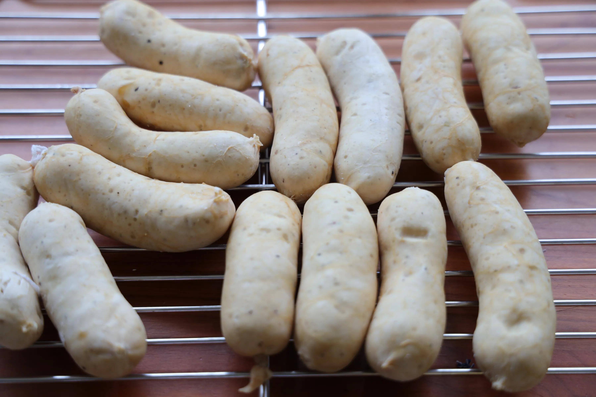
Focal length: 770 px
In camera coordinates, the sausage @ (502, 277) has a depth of 33.0 cm.
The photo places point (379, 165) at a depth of 37.2 cm.
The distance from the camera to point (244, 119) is 39.4 cm.
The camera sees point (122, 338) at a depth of 31.3 cm.
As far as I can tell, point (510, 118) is 39.5 cm from the camera.
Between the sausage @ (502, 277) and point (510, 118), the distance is 10.2 cm.
